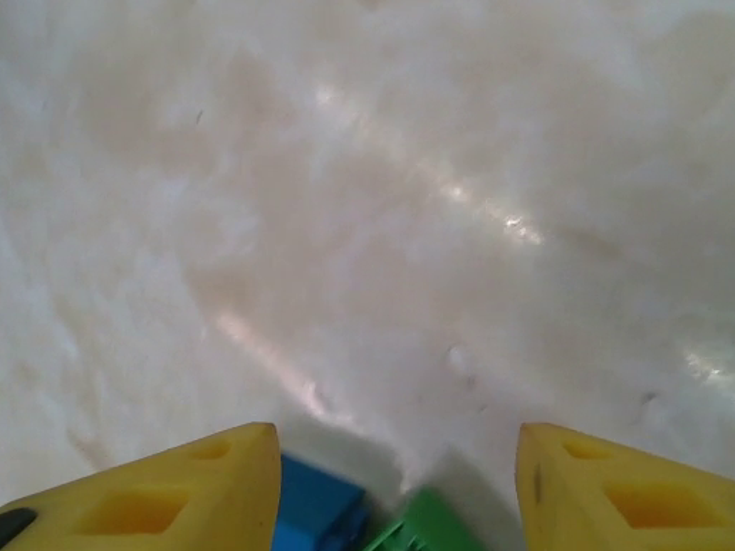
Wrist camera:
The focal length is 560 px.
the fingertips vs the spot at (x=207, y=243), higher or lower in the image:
lower
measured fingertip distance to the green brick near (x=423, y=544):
55 millimetres
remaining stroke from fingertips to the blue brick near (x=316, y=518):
28 millimetres
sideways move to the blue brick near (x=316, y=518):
20 millimetres left
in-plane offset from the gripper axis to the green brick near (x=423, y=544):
6 millimetres right, then 51 millimetres down
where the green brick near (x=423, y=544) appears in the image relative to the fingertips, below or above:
below
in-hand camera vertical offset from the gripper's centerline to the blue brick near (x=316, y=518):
53 millimetres down
